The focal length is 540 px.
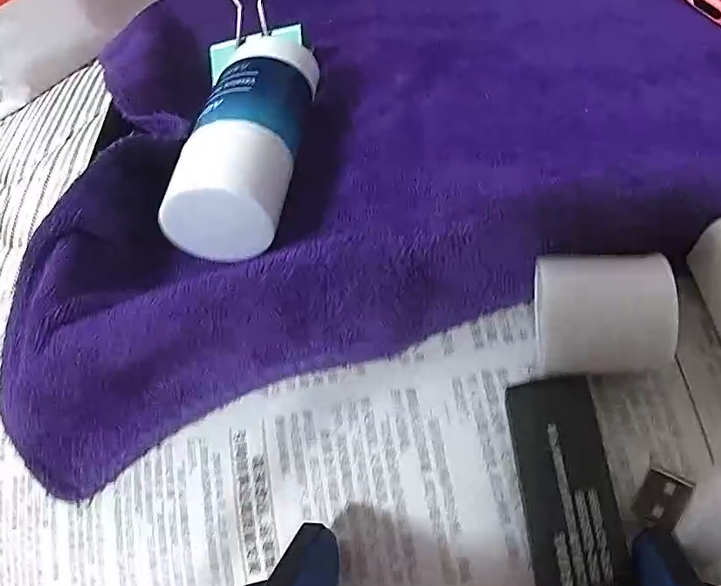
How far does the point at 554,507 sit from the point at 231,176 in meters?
0.12

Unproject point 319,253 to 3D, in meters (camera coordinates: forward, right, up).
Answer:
(0.117, -0.009, 0.009)

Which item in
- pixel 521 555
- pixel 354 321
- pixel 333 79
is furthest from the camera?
pixel 333 79

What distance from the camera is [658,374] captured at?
121 millimetres

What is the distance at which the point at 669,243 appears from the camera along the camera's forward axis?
12.0 cm

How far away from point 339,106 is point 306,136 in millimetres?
19

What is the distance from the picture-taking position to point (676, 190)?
0.11 m

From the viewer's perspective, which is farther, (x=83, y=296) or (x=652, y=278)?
(x=83, y=296)

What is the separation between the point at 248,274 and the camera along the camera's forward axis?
0.12m

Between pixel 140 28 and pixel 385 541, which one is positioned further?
pixel 140 28

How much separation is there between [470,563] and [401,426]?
3.8 cm

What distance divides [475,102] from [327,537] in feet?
0.49

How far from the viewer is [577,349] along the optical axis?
108mm

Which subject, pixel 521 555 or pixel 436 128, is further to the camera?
pixel 436 128

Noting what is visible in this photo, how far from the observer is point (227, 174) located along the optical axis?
0.14 meters

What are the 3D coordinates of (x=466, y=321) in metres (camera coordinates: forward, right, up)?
(0.136, 0.027, -0.007)

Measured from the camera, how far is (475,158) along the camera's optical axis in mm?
167

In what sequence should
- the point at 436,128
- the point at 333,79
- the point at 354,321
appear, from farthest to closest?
1. the point at 333,79
2. the point at 436,128
3. the point at 354,321

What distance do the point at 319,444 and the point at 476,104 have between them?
0.13 metres

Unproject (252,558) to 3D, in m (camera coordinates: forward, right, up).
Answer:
(0.121, -0.030, -0.064)

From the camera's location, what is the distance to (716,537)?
8.5 centimetres

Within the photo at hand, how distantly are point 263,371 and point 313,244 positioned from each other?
0.04m

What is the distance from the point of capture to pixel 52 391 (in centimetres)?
12.4
